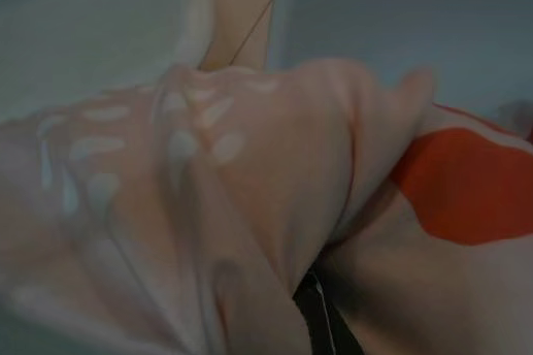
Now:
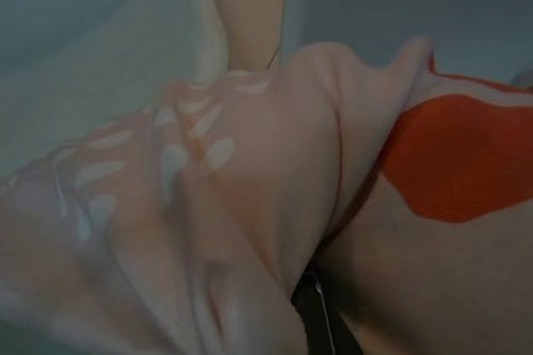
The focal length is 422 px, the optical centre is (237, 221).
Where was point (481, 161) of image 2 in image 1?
[487, 197]
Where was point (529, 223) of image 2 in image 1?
[526, 263]
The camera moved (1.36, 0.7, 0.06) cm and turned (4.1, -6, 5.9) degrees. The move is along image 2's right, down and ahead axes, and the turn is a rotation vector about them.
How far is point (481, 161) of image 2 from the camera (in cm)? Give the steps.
Same point in image 1: (487, 197)
Lens distortion: small
With the camera's turn undone = (487, 197) rotated by (-4.1, 6, -5.9) degrees = (547, 197)
Shift in x = 547 - 481 = 66 px
Pixels from centre = 547 - 237 = 310 px
Depth = (focal length * move right - pixels from centre * move ahead) / shift = (422 * 1.36 - 310 * 0.06) / 66 = (573.92 - 18.6) / 66 = 555.32 / 66 = 8.4 cm
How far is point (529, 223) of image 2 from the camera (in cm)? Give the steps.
Same point in image 1: (526, 263)
Lens distortion: small
With the camera's turn undone = (526, 263) rotated by (-4.1, 6, -5.9) degrees = (604, 263)
Shift in x = 604 - 529 = 75 px
Pixels from centre = 604 - 237 = 367 px
Depth = (focal length * move right - pixels from centre * move ahead) / shift = (422 * 1.36 - 367 * 0.06) / 75 = (573.92 - 22.02) / 75 = 551.9 / 75 = 7.4 cm
